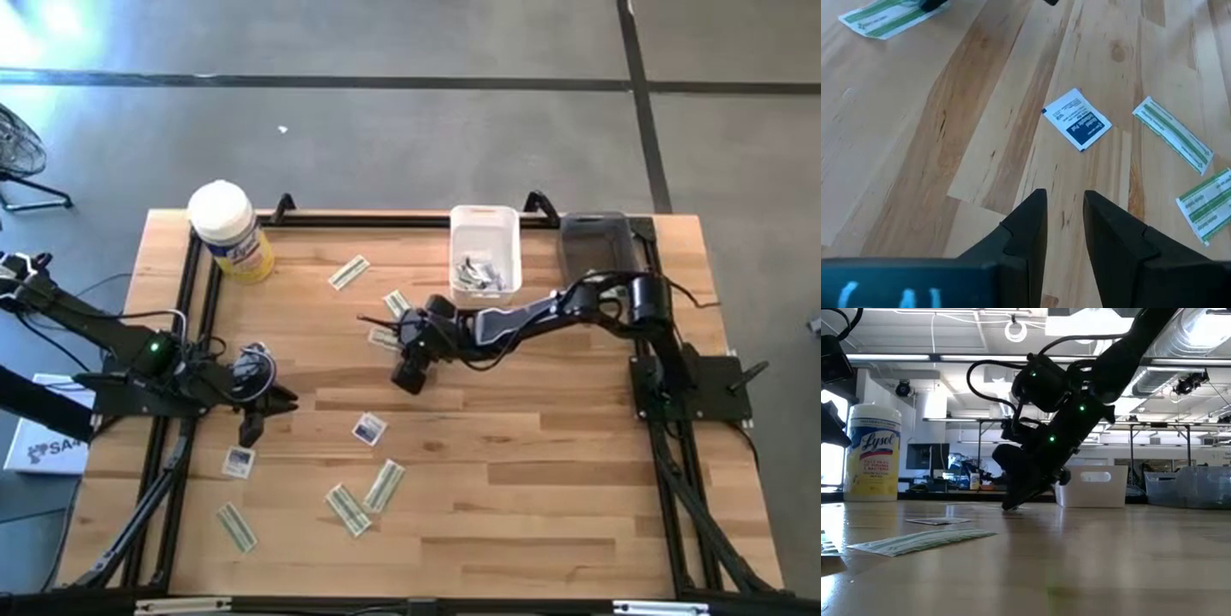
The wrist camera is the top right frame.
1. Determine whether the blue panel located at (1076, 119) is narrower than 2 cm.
No.
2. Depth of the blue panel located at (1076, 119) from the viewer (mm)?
Around 247 mm.
